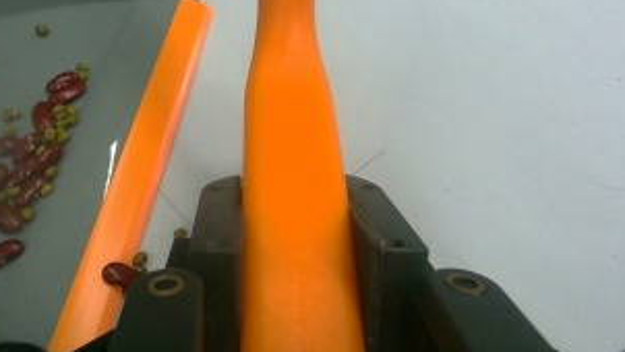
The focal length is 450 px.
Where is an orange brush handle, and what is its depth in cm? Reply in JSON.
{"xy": [296, 197], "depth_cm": 9.2}
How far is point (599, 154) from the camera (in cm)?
19.2
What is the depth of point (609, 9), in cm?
23.8
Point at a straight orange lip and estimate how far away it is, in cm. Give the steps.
Pixel: (139, 158)
Opposite edges: (114, 173), (158, 190)
Apparent span = sqrt((158 - 114)^2 + (190 - 173)^2) = 47 px
Actual span: about 1.9 cm
Distance = focal length * actual span / apparent span = 450 * 1.9 / 47 = 18.2 cm
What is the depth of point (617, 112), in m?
0.20
